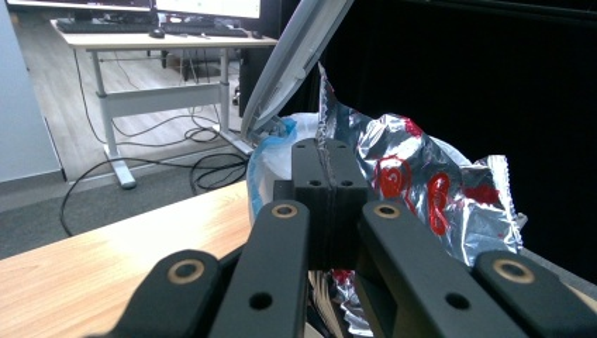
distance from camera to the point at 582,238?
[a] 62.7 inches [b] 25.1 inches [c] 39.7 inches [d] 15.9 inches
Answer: [c] 39.7 inches
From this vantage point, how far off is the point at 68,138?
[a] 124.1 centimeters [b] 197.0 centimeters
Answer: [b] 197.0 centimeters
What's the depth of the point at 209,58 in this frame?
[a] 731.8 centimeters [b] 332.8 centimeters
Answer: [b] 332.8 centimeters
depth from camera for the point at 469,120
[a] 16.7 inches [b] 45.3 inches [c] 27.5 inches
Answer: [b] 45.3 inches
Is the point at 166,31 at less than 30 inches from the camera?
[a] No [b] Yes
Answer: [a] No
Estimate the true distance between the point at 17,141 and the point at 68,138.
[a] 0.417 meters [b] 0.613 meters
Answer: [b] 0.613 meters
